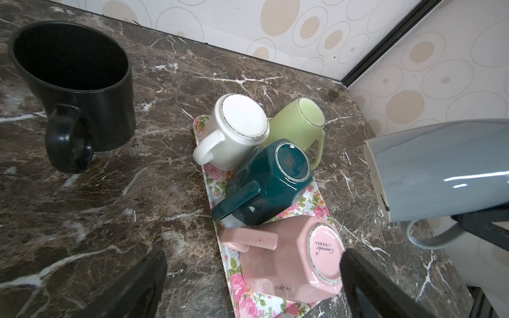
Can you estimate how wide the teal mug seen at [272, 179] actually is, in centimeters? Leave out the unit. 7.1
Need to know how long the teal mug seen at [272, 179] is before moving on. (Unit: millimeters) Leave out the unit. 134
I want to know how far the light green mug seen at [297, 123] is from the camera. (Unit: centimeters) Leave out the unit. 27.1
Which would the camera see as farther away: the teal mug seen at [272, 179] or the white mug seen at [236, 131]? white mug
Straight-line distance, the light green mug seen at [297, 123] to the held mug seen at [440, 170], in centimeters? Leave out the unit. 16.4
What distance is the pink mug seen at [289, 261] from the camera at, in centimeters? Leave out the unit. 16.1
